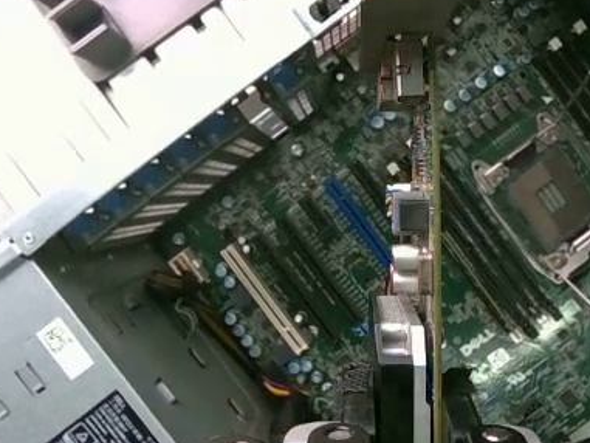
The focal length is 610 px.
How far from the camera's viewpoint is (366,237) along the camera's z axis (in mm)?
409

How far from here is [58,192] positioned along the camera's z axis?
277 millimetres

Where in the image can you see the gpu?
(409, 291)

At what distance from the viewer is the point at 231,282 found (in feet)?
1.36

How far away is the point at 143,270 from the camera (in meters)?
0.38

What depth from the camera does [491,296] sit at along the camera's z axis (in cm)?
40.5

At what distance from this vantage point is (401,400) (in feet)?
0.44

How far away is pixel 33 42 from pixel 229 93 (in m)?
0.25

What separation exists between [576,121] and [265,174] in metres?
0.21

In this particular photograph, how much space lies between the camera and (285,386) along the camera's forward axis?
0.38 m

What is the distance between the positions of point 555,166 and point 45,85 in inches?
14.16

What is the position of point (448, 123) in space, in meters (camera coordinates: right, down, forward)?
(0.104, -0.067, 0.403)

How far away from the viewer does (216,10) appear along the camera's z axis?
0.43m

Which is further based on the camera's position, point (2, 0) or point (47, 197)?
point (2, 0)

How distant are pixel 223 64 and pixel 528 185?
0.23 metres

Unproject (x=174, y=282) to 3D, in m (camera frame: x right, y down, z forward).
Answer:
(-0.067, 0.035, 0.358)

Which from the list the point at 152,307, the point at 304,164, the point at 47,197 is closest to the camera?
the point at 47,197
